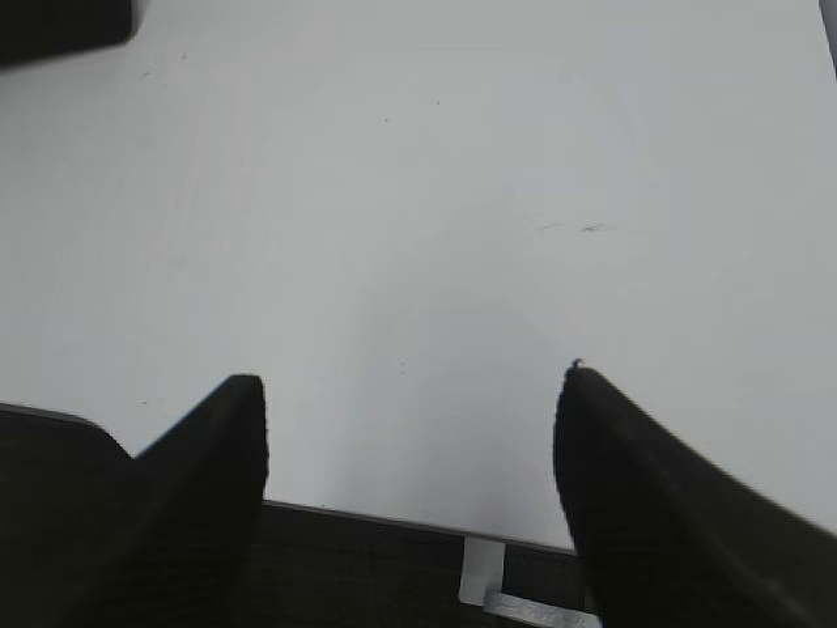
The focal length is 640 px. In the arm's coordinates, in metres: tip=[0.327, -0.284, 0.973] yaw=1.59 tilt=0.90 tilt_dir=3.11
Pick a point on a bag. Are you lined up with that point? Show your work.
Bag: at (66, 25)
Where the gripper would land if it went straight down: (362, 595)
Error right in the picture ~ -0.191 m
Error up in the picture ~ 0.290 m
Picture right, in the arm's axes = (cos(yaw), sin(yaw)) = (cos(1.59), sin(1.59)) = (-0.019, 1.000)
Picture up, in the arm's axes = (-sin(yaw), cos(yaw)) = (-1.000, -0.019)
Move = error right * picture right + error up * picture up = -0.191 * (-0.019, 1.000) + 0.290 * (-1.000, -0.019) = (-0.286, -0.197) m
Target = tip + move = (0.327, -0.284) + (-0.286, -0.197) = (0.041, -0.481) m
Distance to move = sqrt((-0.286)**2 + (-0.197)**2) = 0.347 m
Lined up (within 0.02 m)? 0.347 >= 0.02, so no
